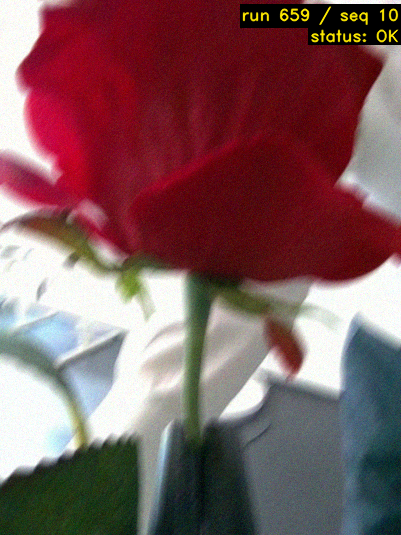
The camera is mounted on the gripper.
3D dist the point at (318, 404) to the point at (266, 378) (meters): 0.37
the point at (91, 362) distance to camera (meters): 2.60
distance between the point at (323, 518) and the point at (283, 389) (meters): 0.86
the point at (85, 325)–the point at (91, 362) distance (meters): 0.31
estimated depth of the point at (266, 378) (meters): 2.17
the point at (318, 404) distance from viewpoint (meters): 1.89
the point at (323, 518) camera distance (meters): 1.22
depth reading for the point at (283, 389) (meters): 2.06
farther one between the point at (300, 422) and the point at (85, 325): point at (85, 325)
